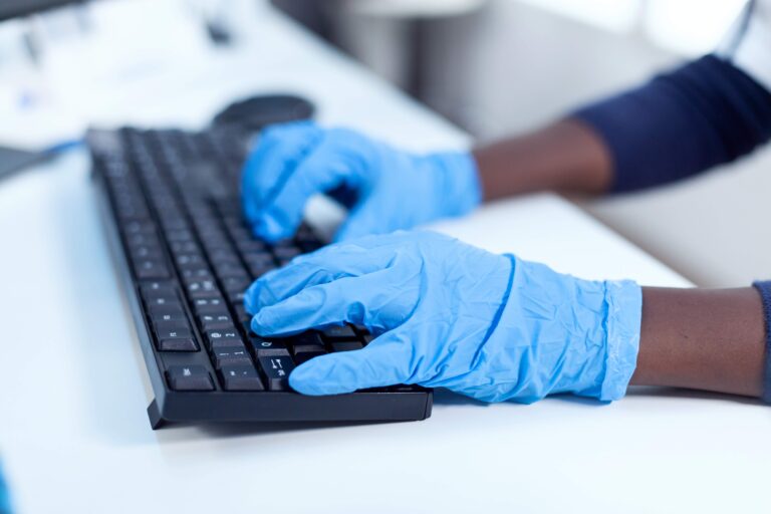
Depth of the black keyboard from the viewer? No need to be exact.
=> 0.65 m.
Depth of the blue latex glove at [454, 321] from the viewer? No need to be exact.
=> 0.60 m.
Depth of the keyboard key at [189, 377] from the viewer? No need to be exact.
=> 0.55 m.
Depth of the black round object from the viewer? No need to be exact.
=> 0.93 m.
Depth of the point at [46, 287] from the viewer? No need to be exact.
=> 0.69 m.
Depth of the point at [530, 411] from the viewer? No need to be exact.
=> 0.61 m.
